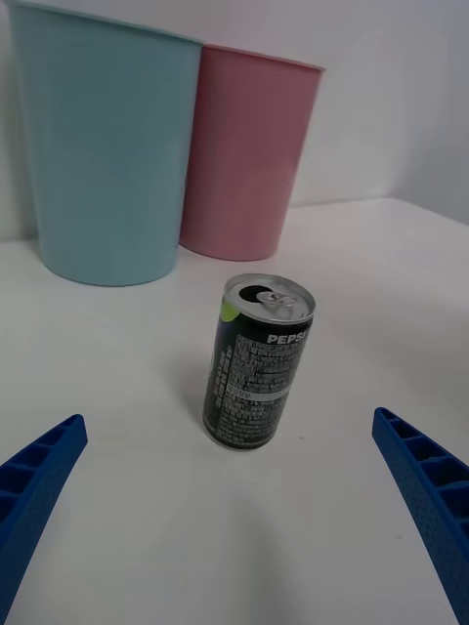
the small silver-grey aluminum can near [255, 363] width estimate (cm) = 4.9
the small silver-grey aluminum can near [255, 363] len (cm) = 11.4
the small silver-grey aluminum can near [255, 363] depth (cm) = 21.0
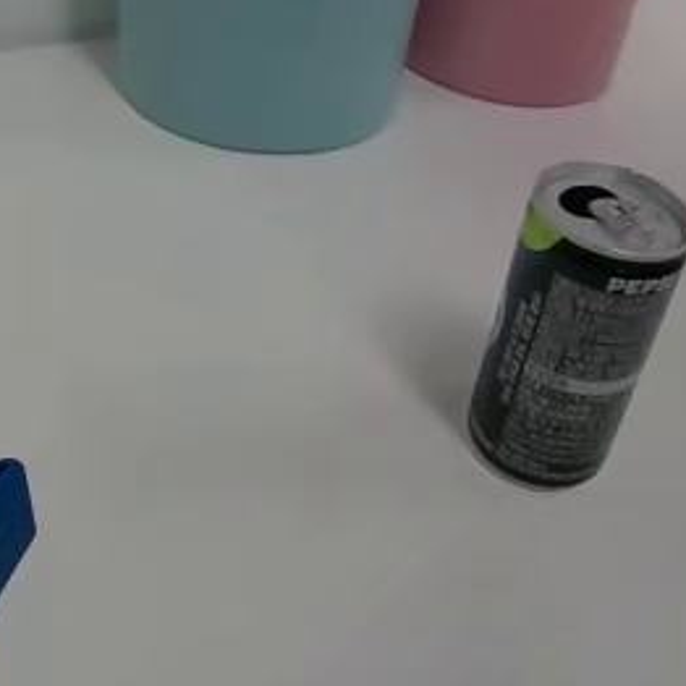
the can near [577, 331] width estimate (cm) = 5.1
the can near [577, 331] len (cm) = 11.1
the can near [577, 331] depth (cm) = 31.8
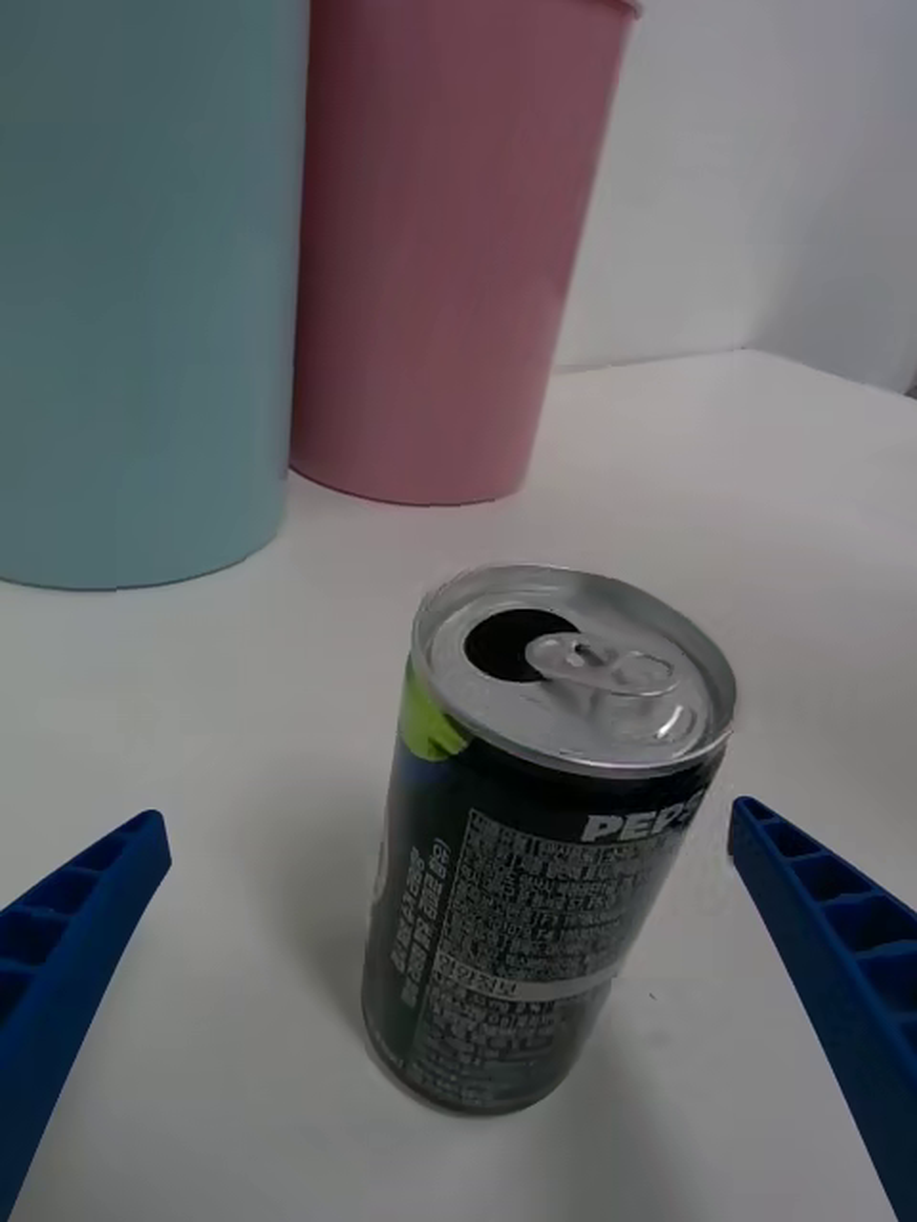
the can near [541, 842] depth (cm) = 10.9
